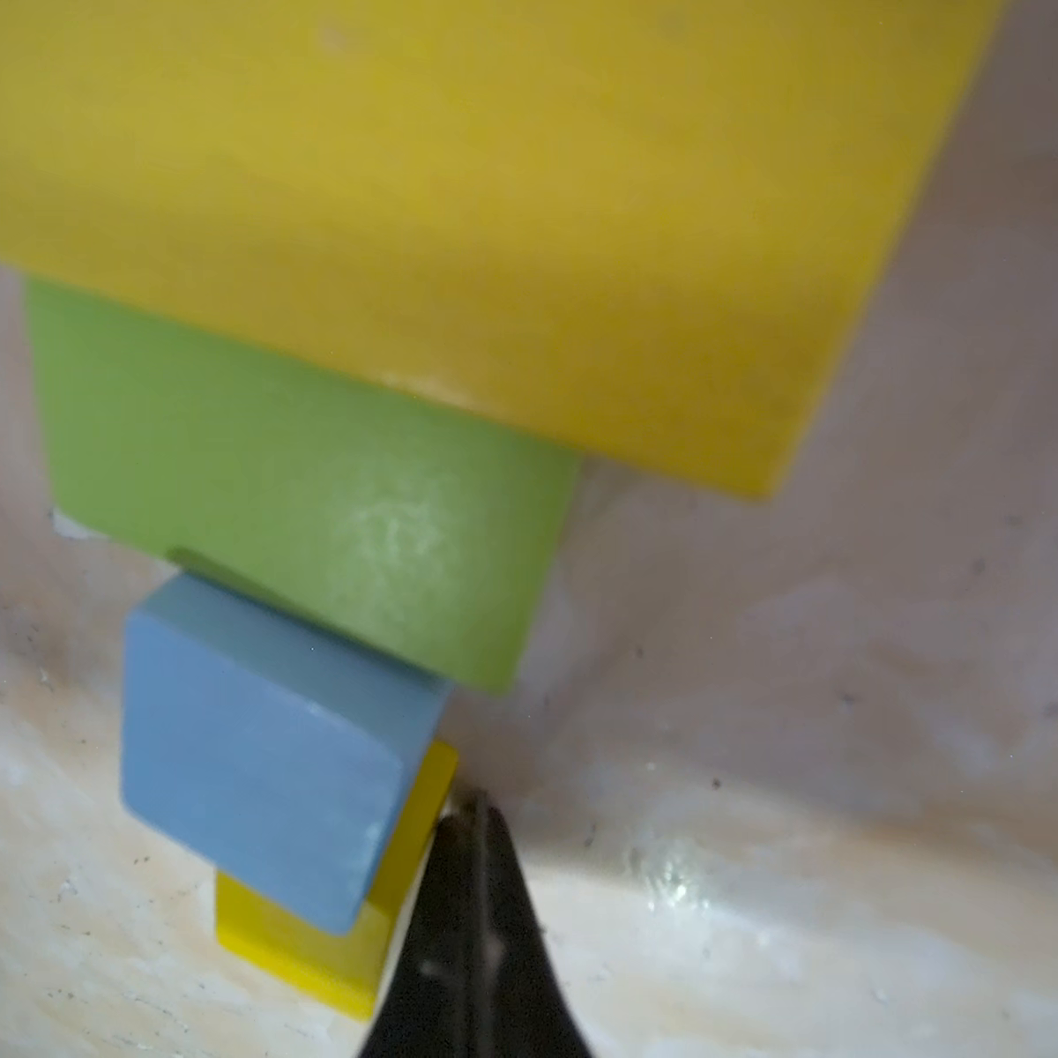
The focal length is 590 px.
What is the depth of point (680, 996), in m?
0.099
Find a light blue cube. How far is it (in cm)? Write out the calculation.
Position in the image: (232, 677)
Opposite edges: (123, 696), (400, 811)
Apparent size = sqrt((400 - 123)**2 + (811 - 696)**2) = 300 px
Actual size ~ 3.0 cm
Depth = focal length * actual size / apparent size = 590 * 3.0 / 300 = 5.9 cm
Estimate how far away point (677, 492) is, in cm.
6.8
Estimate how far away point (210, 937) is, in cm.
13.7
